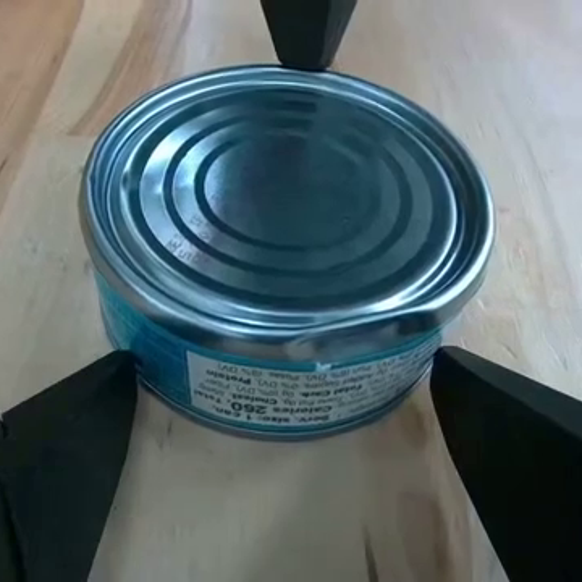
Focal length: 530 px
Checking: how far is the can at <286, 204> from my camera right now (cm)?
About 10.4 cm from the camera.
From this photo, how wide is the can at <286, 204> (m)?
Approximately 0.074 m.
